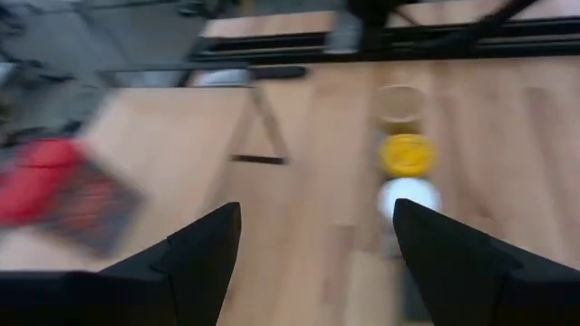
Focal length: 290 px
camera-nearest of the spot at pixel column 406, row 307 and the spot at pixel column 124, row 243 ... The spot at pixel column 124, row 243
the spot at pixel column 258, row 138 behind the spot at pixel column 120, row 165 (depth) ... 19.0 cm
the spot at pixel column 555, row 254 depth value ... 30.9 cm
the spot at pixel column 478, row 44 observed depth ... 49.1 cm
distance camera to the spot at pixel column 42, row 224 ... 18.6 cm
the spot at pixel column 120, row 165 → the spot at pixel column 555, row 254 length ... 46.7 cm
